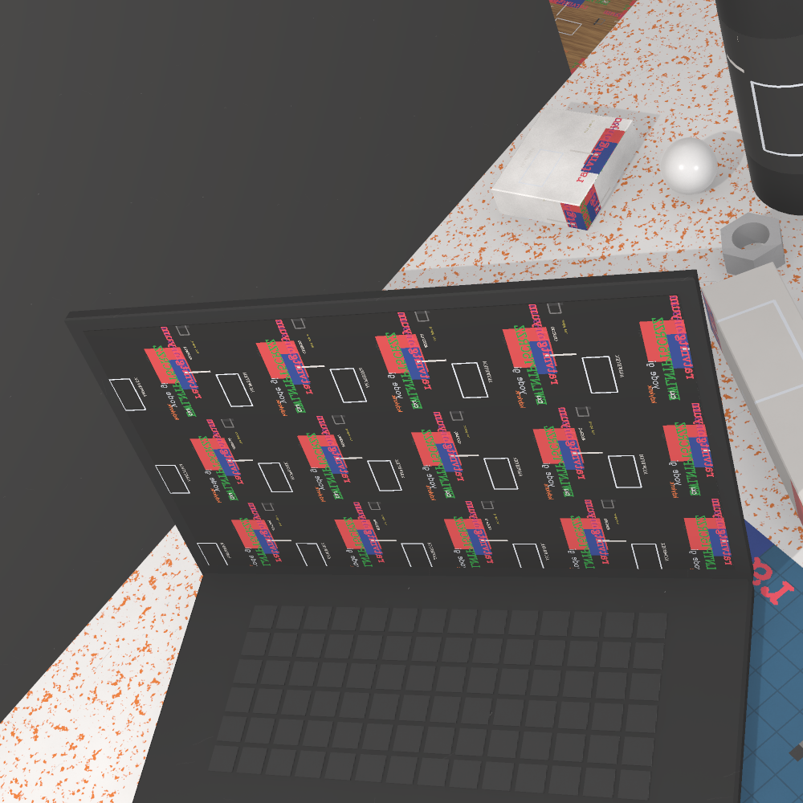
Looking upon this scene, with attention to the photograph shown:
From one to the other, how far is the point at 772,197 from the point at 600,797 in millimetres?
438

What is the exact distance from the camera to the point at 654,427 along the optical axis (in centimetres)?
76.7

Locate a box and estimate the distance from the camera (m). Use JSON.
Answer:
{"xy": [566, 168], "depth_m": 1.061}

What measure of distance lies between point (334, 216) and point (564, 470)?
1.694ft

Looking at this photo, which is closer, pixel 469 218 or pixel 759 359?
pixel 759 359

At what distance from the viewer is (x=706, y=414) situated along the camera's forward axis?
75.3 centimetres

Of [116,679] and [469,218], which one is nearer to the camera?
[116,679]

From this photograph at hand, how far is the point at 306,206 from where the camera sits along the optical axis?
48.46 inches

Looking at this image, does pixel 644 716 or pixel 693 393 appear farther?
pixel 644 716

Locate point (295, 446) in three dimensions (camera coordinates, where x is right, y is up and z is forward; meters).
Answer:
(-0.061, -0.026, 0.850)

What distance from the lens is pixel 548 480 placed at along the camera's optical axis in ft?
2.68

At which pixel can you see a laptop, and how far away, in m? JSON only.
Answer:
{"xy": [444, 543], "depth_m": 0.876}

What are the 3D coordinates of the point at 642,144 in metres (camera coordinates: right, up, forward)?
(0.179, 0.191, 1.090)

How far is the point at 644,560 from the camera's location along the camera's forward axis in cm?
84.2

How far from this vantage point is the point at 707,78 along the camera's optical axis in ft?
3.64

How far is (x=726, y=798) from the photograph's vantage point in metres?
0.76

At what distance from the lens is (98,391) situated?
1134 millimetres

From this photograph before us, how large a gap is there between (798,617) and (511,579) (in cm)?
16.8

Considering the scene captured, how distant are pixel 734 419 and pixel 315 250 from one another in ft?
1.53
